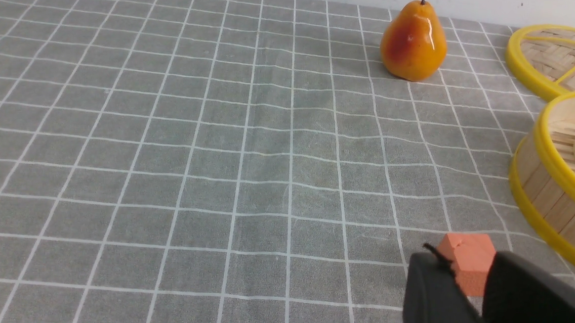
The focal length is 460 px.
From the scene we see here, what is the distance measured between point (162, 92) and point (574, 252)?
1.399 ft

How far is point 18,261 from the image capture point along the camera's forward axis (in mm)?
335

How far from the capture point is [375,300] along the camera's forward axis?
34.7 cm

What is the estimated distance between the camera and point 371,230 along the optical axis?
39.6cm

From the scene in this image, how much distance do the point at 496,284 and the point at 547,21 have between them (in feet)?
2.499

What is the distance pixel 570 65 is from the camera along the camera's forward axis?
61.0cm

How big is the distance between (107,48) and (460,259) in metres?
0.455

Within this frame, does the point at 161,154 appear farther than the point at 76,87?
No

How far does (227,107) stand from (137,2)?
261 mm

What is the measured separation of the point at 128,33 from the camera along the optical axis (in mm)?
583

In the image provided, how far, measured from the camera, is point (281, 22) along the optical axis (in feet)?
2.142

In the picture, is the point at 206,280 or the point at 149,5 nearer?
the point at 206,280

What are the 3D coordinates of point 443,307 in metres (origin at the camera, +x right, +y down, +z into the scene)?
(0.029, 0.027, 0.085)

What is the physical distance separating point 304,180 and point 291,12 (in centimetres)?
34.4

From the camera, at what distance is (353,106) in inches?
20.75

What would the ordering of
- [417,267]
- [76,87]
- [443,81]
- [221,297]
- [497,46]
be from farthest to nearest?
1. [497,46]
2. [443,81]
3. [76,87]
4. [221,297]
5. [417,267]

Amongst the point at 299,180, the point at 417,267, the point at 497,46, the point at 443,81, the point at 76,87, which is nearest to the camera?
the point at 417,267

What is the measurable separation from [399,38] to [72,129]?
1.227ft

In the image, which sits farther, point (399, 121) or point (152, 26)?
point (152, 26)

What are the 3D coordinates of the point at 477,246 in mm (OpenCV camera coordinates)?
(147, 66, 353)

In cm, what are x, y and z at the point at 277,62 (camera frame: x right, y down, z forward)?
(-1.2, -12.4, 57.6)

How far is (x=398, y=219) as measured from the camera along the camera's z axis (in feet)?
1.345

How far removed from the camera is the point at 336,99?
0.533m
